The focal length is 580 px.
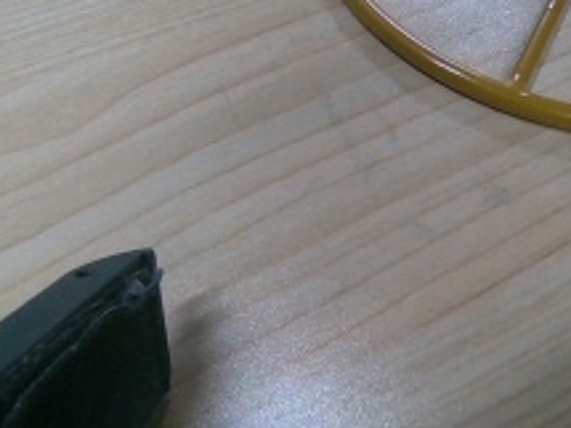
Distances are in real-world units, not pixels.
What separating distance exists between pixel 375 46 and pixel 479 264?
0.252 feet

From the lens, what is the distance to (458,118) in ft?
0.520

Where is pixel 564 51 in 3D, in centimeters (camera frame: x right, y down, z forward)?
(8.3, -4.9, 16.2)

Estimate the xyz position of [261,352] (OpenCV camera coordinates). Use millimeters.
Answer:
(-5, 33, 138)

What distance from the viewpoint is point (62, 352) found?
0.074 meters

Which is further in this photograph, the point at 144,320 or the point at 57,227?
the point at 57,227

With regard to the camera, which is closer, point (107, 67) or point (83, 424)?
point (83, 424)

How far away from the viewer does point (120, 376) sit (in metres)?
0.085

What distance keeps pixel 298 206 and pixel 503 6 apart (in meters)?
0.092

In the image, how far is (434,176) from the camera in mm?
151

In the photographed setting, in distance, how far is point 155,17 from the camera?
196 mm

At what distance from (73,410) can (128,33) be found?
0.146 metres

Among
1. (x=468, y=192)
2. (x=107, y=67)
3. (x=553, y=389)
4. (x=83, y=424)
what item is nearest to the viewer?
(x=83, y=424)

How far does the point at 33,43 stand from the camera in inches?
7.82

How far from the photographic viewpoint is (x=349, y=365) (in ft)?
0.433

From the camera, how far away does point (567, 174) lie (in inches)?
5.69

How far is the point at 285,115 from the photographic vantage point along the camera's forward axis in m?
0.169

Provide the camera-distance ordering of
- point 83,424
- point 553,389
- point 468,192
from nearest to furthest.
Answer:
point 83,424, point 553,389, point 468,192

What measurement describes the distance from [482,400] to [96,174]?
11.8cm

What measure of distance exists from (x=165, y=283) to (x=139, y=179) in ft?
0.108

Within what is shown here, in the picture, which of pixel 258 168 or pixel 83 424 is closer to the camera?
pixel 83 424

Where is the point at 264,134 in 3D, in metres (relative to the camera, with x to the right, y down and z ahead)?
(-0.005, -0.022, 0.167)
